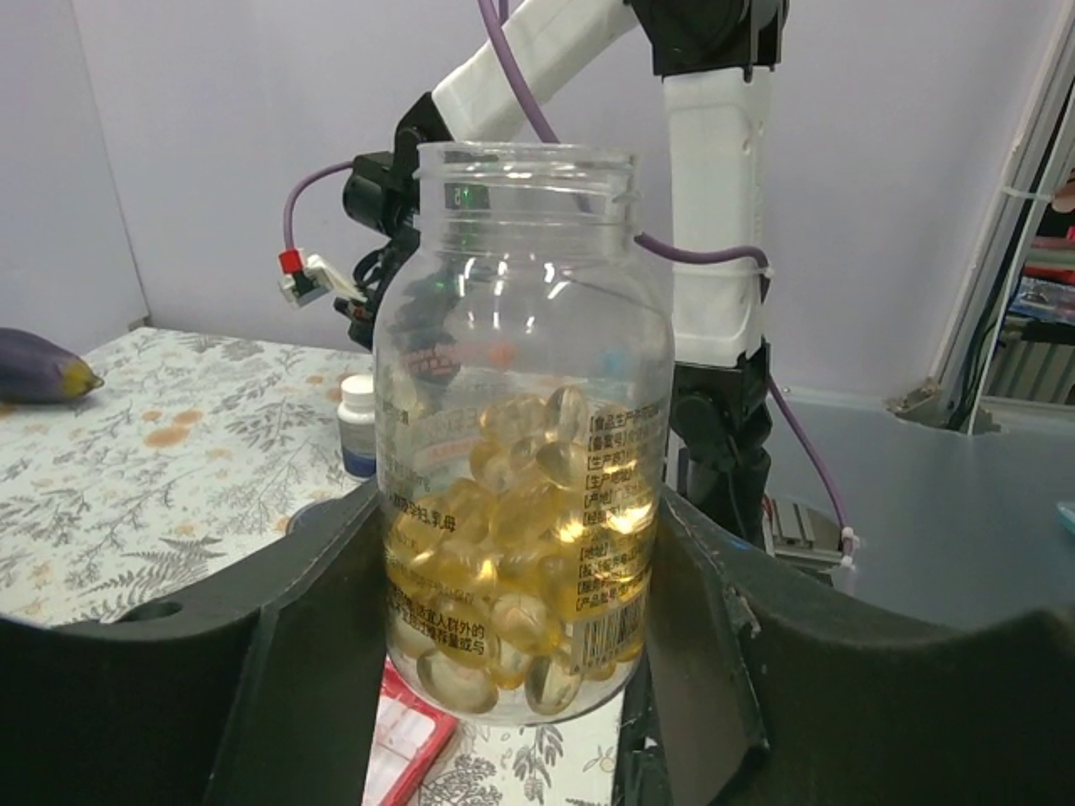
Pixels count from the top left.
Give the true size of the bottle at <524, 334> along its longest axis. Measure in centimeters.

About 9 cm, I think.

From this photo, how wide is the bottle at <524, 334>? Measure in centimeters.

About 5 cm, judging by the image.

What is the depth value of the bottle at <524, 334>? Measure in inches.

Roughly 4 in from the viewpoint.

